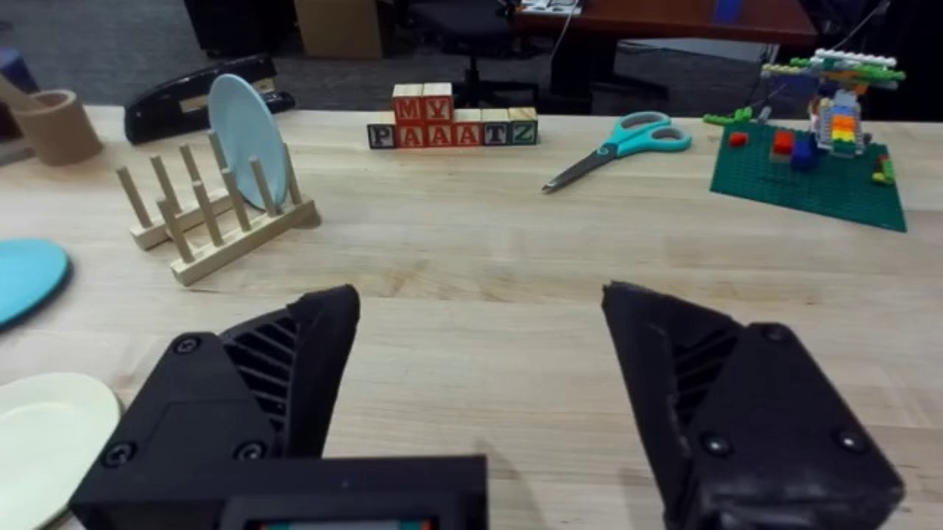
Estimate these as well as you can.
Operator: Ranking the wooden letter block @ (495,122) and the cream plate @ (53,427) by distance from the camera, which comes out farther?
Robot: wooden letter block
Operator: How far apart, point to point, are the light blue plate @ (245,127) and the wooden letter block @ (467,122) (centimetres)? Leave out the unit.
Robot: 21.9
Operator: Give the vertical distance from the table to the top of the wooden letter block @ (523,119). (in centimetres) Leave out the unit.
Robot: 3.0
